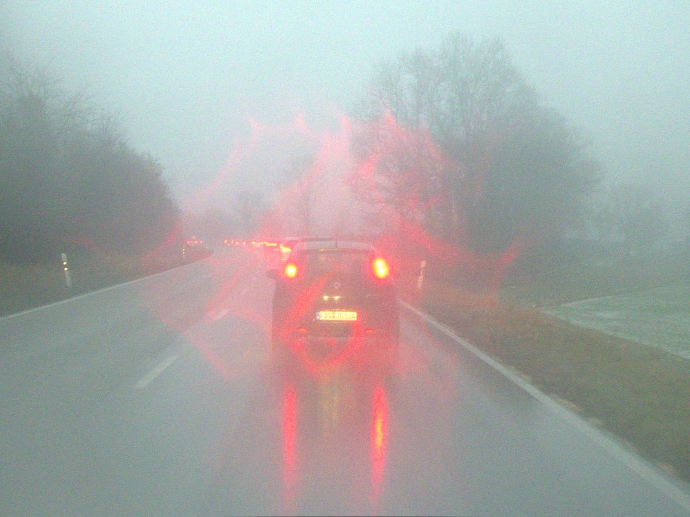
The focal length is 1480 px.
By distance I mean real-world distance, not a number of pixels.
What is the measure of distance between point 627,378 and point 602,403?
197 cm

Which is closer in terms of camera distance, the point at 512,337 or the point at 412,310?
the point at 412,310

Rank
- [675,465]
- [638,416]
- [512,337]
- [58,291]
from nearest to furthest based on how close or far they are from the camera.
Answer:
[675,465] → [638,416] → [512,337] → [58,291]

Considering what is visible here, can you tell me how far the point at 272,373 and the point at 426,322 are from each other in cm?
200

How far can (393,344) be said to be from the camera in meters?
18.2

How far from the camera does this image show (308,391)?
59.6ft

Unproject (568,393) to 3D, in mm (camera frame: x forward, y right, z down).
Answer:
(14282, 2155, 1293)

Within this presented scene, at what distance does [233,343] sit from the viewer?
18.1m

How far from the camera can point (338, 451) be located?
18180mm

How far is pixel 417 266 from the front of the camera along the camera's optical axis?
1827 cm

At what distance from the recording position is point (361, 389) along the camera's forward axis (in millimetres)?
18154

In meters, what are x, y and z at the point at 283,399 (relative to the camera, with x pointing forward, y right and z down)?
(18.20, -0.76, 1.72)

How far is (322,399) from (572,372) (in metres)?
3.42

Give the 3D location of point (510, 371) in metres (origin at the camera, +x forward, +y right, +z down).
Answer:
(17.08, 1.92, 1.30)

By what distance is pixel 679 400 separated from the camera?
42.4 feet

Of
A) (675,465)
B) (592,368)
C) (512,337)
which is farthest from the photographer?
(512,337)

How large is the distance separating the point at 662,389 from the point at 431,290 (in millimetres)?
4638

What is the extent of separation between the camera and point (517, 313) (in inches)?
1016

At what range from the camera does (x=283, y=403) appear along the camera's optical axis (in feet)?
59.5

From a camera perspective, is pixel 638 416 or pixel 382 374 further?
pixel 382 374

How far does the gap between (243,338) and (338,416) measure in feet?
4.94

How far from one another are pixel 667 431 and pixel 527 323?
47.0ft

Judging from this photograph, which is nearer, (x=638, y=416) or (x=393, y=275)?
(x=638, y=416)
